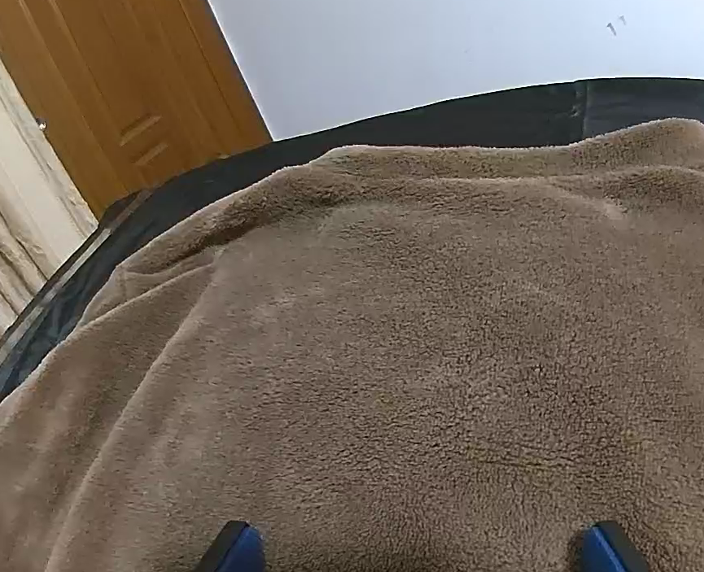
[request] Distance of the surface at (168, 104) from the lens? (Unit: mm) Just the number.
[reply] 1470
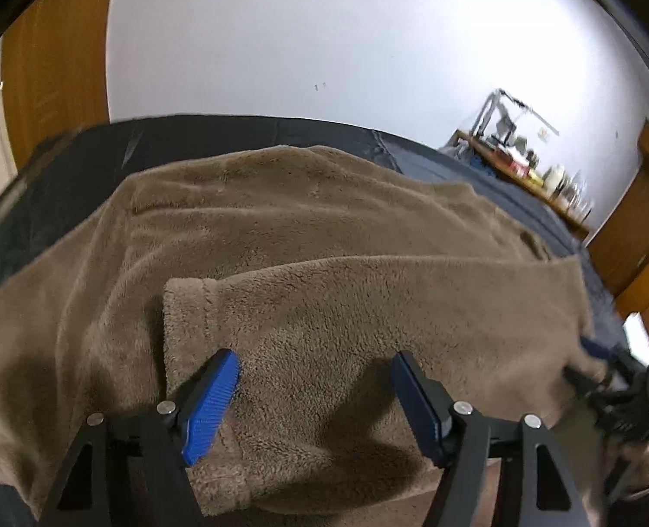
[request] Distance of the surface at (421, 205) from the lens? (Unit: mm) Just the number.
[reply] 220
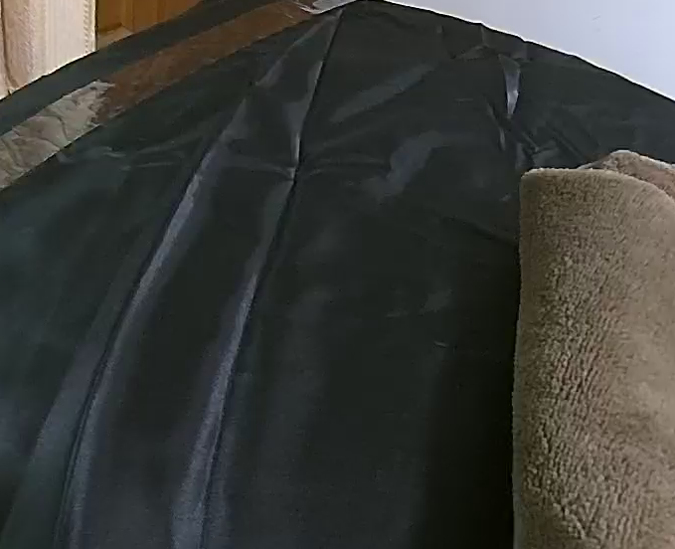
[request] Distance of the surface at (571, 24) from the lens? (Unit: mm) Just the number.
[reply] 1298
